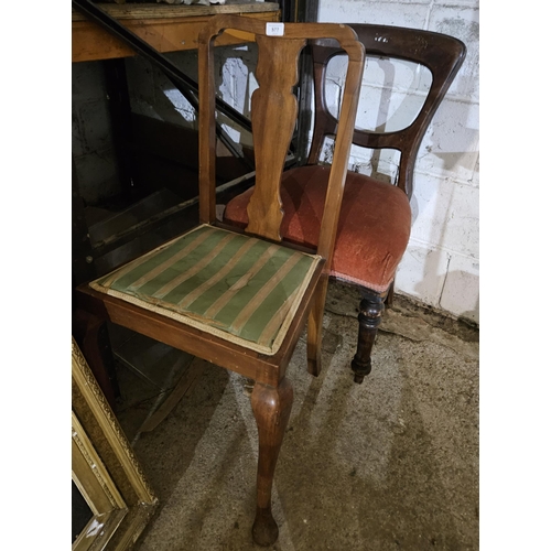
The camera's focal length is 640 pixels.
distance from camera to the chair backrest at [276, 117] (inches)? roughly 51.4 inches
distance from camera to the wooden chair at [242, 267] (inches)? roughly 51.4 inches
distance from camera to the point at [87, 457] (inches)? roughly 46.6 inches
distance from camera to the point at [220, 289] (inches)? roughly 48.7 inches
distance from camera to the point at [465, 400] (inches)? roughly 65.5 inches
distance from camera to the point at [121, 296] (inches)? roughly 48.6 inches
